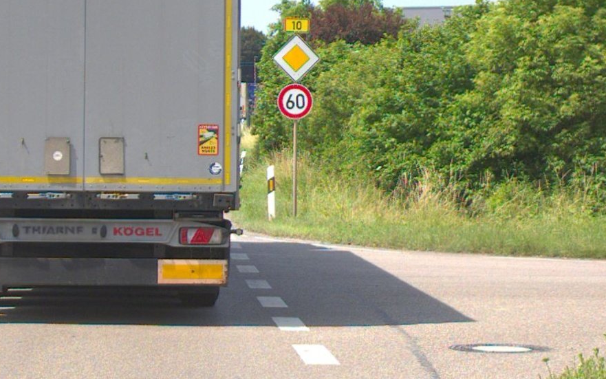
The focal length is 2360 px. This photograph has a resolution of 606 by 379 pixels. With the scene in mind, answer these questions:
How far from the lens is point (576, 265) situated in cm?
2984

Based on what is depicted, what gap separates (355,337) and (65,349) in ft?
8.70

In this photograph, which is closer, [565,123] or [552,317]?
[552,317]

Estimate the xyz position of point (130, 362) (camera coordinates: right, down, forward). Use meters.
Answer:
(-1.19, 1.19, 16.27)

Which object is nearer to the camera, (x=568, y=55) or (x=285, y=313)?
(x=285, y=313)

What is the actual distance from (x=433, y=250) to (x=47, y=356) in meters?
17.5

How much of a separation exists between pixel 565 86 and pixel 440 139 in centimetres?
478

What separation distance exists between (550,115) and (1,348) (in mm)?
26205

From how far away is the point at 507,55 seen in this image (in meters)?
43.6

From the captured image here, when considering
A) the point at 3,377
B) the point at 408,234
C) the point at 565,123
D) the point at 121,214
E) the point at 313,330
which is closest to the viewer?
the point at 3,377

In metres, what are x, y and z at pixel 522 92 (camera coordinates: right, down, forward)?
(3.96, -1.74, 42.83)

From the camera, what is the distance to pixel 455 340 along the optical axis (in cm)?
1869

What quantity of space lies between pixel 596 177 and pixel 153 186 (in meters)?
24.7

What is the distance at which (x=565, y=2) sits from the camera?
43471 mm

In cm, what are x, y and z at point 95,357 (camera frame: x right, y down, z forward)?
(-148, 119, 1676)

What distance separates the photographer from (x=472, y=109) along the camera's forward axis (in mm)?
45486

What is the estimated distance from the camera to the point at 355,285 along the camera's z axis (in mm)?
26087

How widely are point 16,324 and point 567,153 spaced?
24.8 metres

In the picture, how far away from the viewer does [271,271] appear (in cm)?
2835

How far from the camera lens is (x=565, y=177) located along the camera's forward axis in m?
43.1

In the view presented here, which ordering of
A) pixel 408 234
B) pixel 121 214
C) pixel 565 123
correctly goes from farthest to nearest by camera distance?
1. pixel 565 123
2. pixel 408 234
3. pixel 121 214

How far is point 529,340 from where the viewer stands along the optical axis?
18.6 meters
